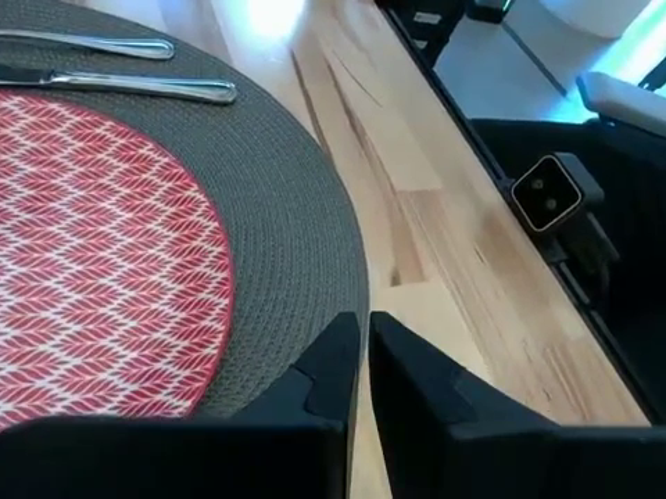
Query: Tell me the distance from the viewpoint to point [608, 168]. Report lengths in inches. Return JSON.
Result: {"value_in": 22.2}
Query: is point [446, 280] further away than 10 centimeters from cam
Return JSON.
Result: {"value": true}
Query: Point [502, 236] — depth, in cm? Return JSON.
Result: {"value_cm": 33.6}
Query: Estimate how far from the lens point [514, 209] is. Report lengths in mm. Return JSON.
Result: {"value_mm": 354}
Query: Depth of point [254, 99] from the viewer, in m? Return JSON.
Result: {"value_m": 0.339}
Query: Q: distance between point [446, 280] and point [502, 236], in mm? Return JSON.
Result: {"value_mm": 75}
